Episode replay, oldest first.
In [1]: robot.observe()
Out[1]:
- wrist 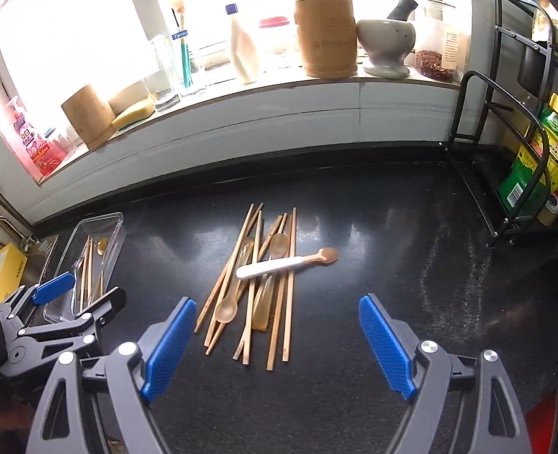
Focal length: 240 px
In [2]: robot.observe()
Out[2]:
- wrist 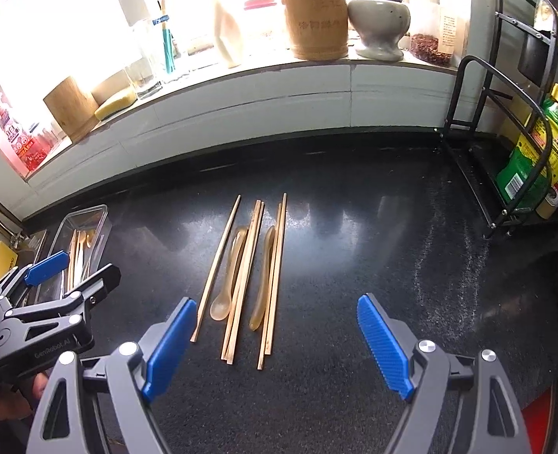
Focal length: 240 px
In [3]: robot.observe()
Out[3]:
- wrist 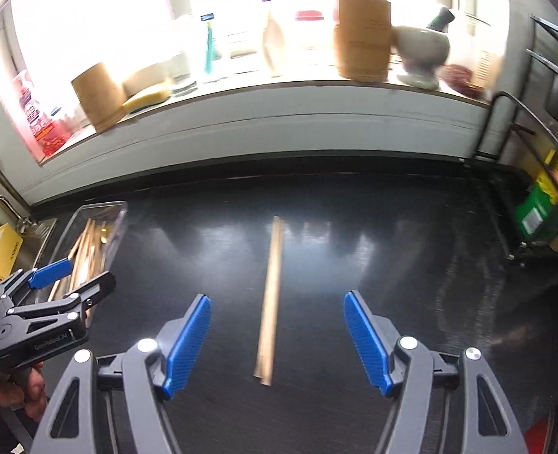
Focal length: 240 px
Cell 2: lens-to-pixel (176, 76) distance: 0.333m
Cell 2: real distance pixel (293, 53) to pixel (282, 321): 0.394m
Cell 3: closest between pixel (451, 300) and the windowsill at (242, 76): pixel (451, 300)
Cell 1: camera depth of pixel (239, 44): 0.300m
